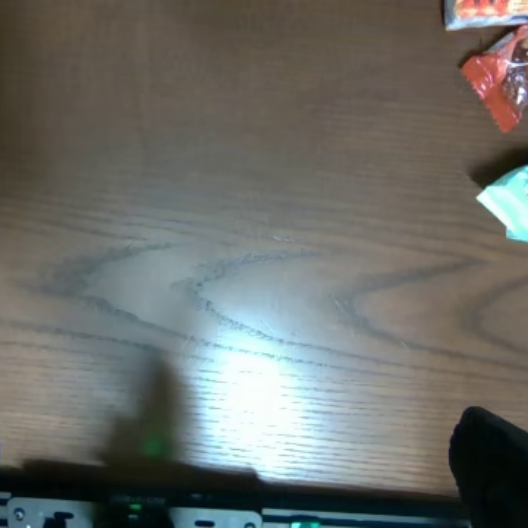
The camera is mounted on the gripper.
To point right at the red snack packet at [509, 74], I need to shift 181 mm right and 50 mm up.
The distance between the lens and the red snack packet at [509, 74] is 296 mm.
